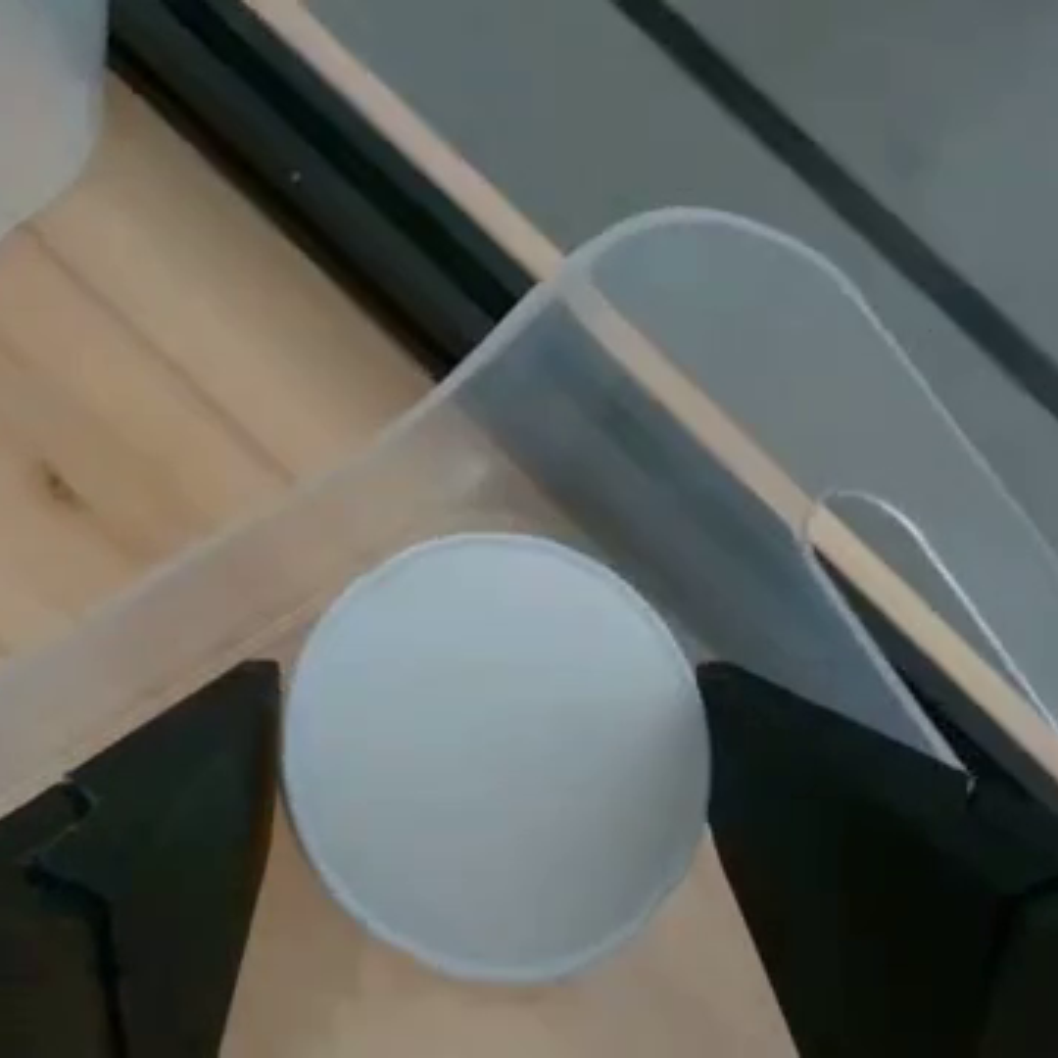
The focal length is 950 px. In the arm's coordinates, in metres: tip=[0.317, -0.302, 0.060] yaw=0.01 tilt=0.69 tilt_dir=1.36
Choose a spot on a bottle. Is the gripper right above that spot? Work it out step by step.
Bottle: pixel (492, 747)
Spot straight below the gripper: (500, 697)
Gap right in the picture ≈ -0.004 m
Gap up in the picture ≈ -0.007 m
Picture right, in the arm's axes = (cos(yaw), sin(yaw)) = (cos(0.01), sin(0.01)) = (1.000, 0.010)
Picture up, in the arm's axes = (-sin(yaw), cos(yaw)) = (-0.010, 1.000)
Move = gap right × picture right + gap up × picture up = -0.004 × (1.000, 0.010) + (-0.007) × (-0.010, 1.000) = (-0.004, -0.007) m
Target = tip + move = (0.317, -0.302) + (-0.004, -0.007) = (0.313, -0.309) m
Distance to move = √((-0.004)² + (-0.007)²) = 0.008 m
Lined up (within 0.02 m)? 0.008 < 0.02, so yes
